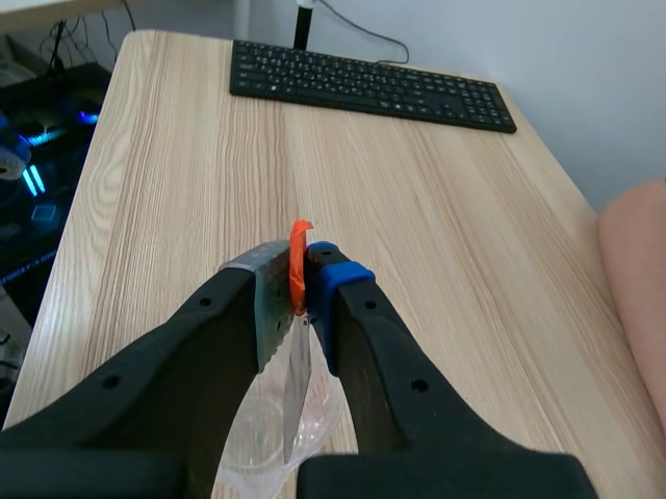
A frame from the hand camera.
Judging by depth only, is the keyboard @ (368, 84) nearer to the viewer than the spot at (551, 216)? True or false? False
